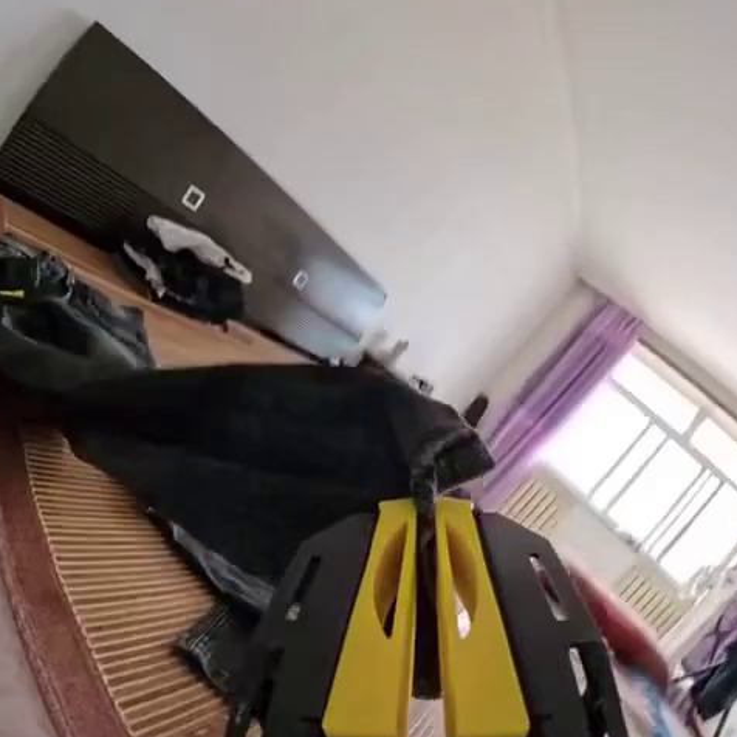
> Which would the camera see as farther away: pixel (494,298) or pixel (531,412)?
pixel (531,412)
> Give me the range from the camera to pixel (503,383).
4.85 metres
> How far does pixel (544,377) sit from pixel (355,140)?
3.51 metres
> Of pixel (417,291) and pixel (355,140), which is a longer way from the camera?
pixel (417,291)
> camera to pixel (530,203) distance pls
3.24 metres
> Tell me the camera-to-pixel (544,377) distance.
4.63 metres
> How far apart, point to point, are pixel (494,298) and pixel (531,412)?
1.49 metres
